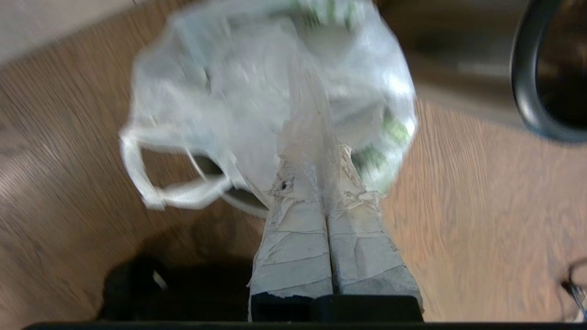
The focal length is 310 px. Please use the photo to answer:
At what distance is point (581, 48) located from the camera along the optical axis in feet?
1.241

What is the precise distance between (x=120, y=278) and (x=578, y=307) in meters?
1.265

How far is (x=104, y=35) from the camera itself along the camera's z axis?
508mm

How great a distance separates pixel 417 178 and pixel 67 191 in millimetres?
731

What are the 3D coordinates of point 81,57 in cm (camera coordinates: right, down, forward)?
(-35.4, -17.9, 51.3)

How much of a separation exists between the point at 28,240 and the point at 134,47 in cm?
43.8

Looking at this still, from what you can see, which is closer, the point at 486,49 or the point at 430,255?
the point at 486,49

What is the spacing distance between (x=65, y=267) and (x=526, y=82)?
828 mm

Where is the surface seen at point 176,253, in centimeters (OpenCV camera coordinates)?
(-25.3, 19.0, 66.8)

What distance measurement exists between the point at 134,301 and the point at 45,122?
35.6cm

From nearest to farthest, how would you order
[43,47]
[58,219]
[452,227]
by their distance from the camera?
[43,47], [58,219], [452,227]

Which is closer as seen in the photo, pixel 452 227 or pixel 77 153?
pixel 77 153

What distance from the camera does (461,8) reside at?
36.9 cm

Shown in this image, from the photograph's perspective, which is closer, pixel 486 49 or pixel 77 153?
pixel 486 49

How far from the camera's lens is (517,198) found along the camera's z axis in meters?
0.789

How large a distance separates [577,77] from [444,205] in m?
0.441

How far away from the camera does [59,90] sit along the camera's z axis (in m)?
0.524

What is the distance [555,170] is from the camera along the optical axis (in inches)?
30.39

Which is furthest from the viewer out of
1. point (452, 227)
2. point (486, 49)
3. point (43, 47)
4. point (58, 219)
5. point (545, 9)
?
point (452, 227)

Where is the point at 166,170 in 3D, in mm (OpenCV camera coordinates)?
(-247, 11, 600)

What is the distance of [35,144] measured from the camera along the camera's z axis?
54.7cm

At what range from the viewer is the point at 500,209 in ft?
2.610

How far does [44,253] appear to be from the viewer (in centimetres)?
62.0
